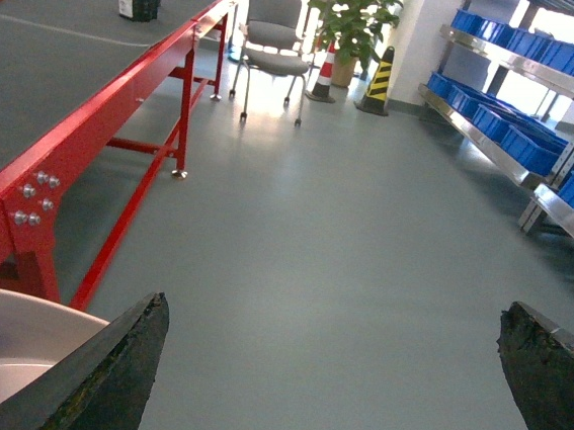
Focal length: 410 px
<question>dist pixel column 18, row 415 to pixel column 568, row 346? I need it in centimetres. A rough figure will do.</question>
<answer>They're about 10 cm apart.</answer>
<question>Would you say pixel column 571, row 63 is behind pixel column 568, row 346, depth-wise, from the camera's view? (yes/no)</question>
<answer>Yes.</answer>
<question>How far away does pixel column 18, row 415 sit from the point where this was shot? I need it in centimetres. A rough figure will do.</question>
<answer>Roughly 6 cm.</answer>
